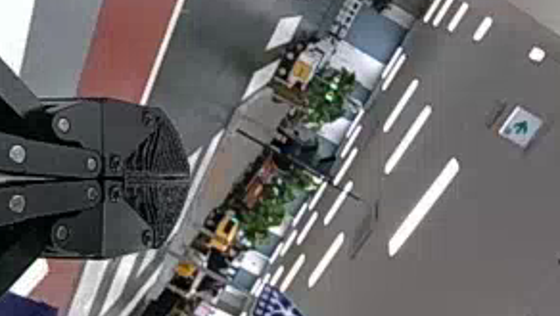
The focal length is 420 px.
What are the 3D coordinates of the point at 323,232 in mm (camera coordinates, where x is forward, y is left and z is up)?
(9168, -977, -1668)

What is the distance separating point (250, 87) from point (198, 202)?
94.81 inches

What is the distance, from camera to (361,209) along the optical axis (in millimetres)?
7075

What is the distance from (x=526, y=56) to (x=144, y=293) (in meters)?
7.247

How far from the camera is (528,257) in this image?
227.2cm

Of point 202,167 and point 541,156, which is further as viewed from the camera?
point 202,167

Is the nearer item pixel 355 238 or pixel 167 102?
pixel 167 102

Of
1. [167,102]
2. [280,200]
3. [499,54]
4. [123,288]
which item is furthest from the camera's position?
[280,200]

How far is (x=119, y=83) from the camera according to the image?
286.7cm

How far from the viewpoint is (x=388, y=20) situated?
13967 millimetres

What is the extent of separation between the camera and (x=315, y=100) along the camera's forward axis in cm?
931.6

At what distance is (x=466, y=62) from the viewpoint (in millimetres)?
5697

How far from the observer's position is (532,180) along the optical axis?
8.661 ft

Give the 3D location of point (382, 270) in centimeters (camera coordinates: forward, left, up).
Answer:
(451.2, -115.3, -126.9)

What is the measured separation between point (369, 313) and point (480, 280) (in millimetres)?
1845

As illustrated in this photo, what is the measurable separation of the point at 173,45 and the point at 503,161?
2765 mm

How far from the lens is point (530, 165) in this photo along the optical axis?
276.8 centimetres

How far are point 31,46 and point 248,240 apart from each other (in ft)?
31.668

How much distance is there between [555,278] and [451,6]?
8.708m

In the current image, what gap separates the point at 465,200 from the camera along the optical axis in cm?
349.3

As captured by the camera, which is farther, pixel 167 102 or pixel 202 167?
pixel 202 167

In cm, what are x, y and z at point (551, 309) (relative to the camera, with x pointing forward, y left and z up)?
(189.7, -135.9, -75.9)

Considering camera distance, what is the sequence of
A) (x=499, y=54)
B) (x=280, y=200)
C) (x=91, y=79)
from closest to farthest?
(x=91, y=79)
(x=499, y=54)
(x=280, y=200)
